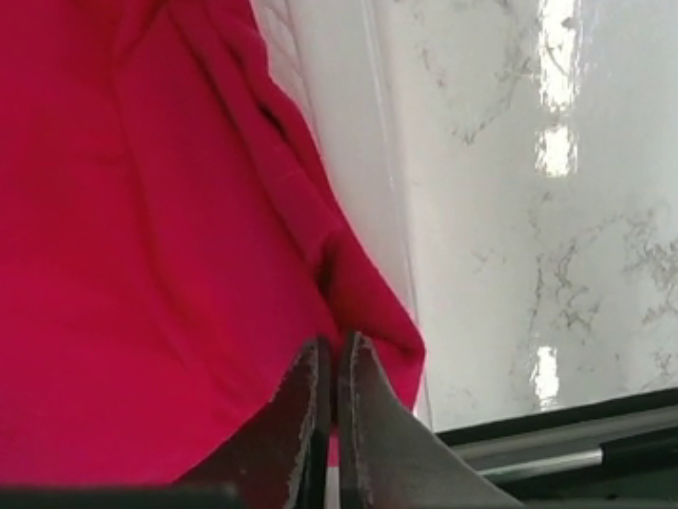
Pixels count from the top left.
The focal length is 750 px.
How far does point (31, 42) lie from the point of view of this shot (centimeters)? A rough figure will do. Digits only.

22

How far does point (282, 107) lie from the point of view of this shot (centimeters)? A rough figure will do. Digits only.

22

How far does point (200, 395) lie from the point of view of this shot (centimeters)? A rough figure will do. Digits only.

28

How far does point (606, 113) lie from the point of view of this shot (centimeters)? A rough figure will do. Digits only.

27

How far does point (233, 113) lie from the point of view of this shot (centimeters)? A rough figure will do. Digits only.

22

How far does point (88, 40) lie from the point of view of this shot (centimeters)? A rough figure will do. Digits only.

23

